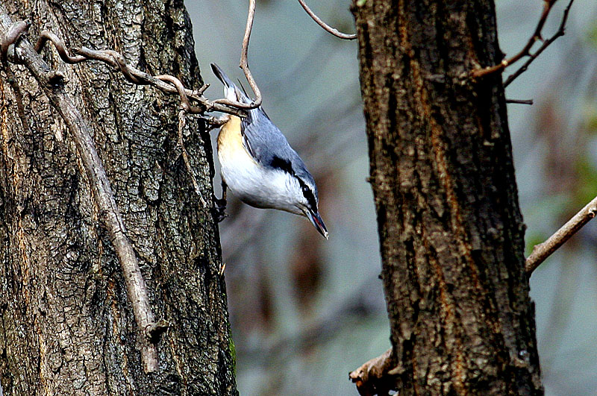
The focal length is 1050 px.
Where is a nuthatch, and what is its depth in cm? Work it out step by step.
Position in the image: (263, 162)
Edges: (211, 65), (326, 238)
Size in pixels = sqrt((326 - 211)^2 + (238 - 65)^2) = 208 px
Real size: about 13.4 cm
Distance = focal length * real size / size in pixels = 1050 * 13.4 / 208 = 67.6 cm
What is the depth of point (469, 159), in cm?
39.6
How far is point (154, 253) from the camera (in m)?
0.506
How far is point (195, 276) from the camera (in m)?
0.514
